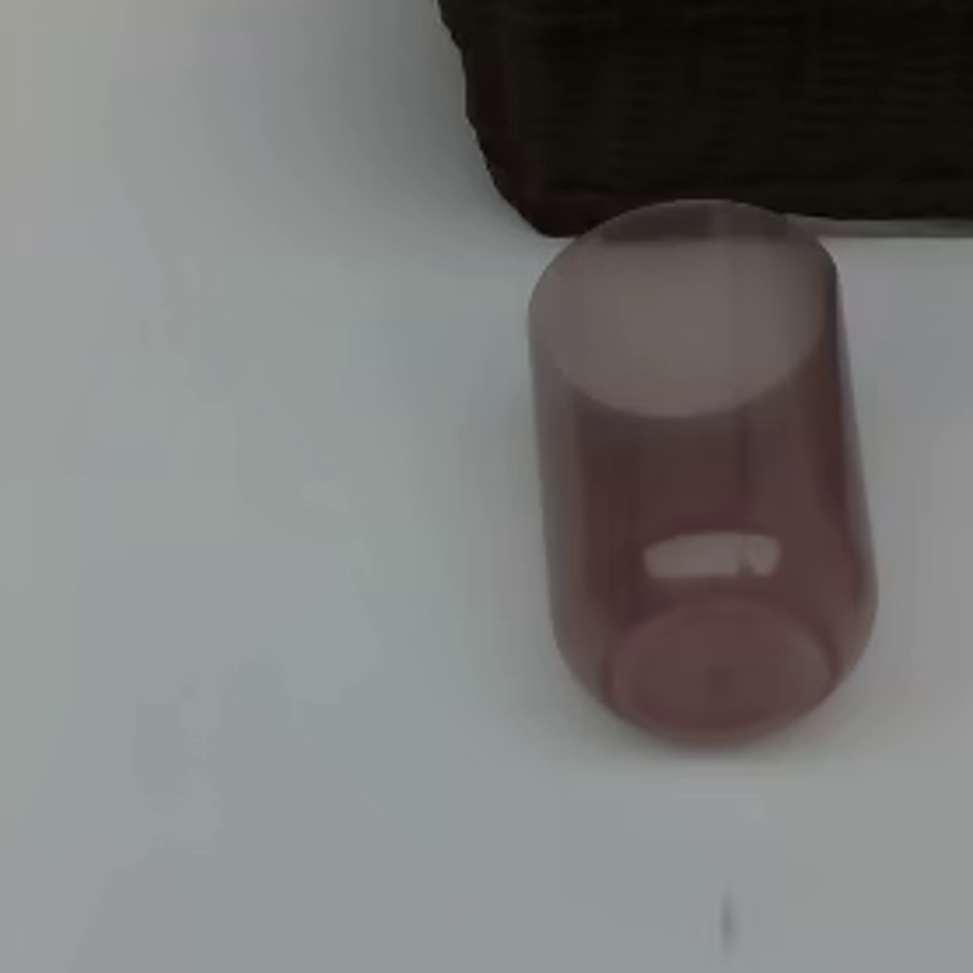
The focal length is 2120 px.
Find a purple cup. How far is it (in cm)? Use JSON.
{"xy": [694, 470], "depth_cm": 39.7}
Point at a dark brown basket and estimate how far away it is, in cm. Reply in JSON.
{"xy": [904, 68], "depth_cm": 45.7}
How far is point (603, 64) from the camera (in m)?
0.457
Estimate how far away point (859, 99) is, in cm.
46.7
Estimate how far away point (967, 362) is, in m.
0.490
